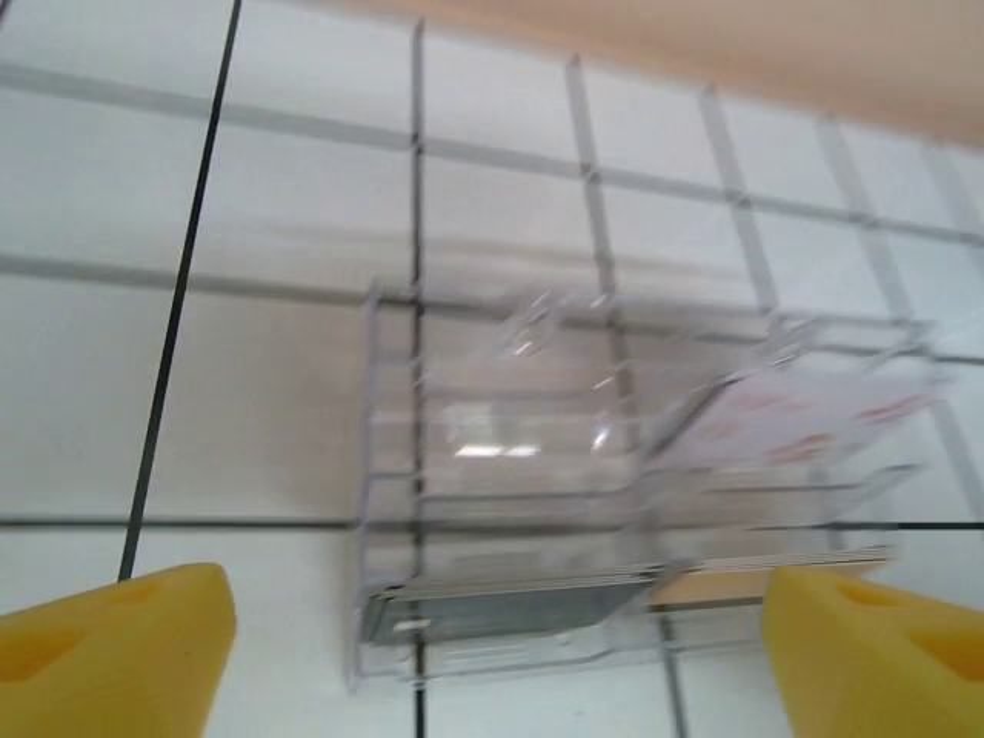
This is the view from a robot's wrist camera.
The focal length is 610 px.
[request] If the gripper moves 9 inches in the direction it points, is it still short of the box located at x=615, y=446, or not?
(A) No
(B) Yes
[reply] A
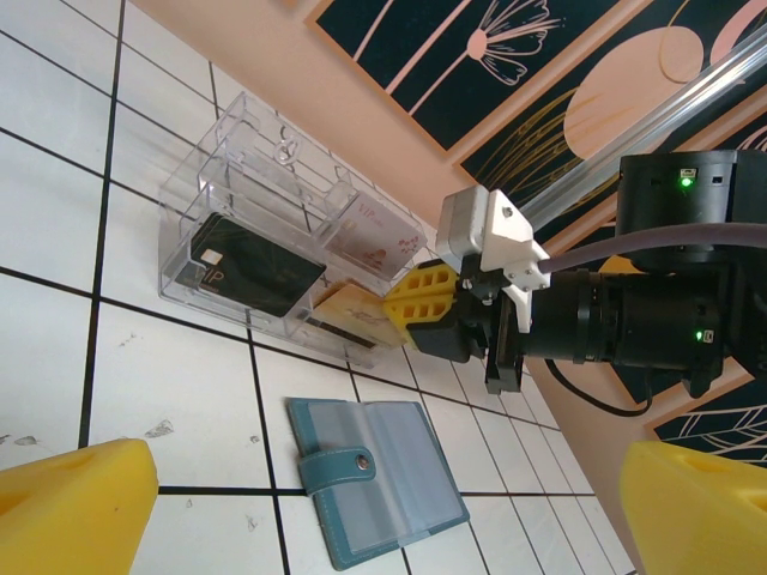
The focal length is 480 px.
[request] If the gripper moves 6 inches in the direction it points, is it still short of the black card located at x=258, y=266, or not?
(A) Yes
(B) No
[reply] A
